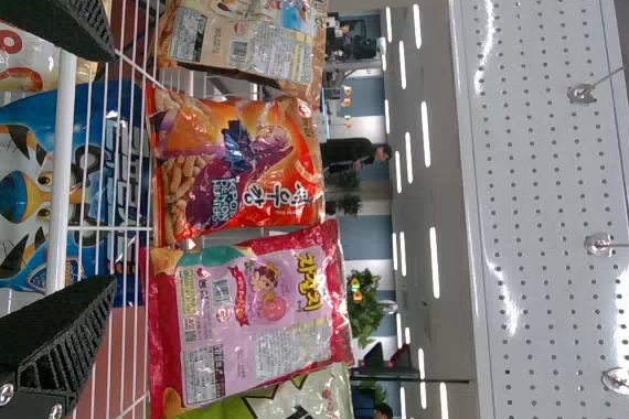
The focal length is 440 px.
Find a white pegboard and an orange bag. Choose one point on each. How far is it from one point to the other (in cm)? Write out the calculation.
White pegboard: pixel (558, 303), depth ≈ 46.0 cm
Orange bag: pixel (236, 162), depth ≈ 48.4 cm
Offset across the image ≈ 37.8 cm
Depth offset = 48.4 − 46.0 = 2.4 cm
Distance = √(offset across the image² + depth offset²) = √(37.8² + 2.4²) = 37.9 cm
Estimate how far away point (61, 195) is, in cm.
30.9
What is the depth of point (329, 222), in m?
0.545
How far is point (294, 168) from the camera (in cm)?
51.8
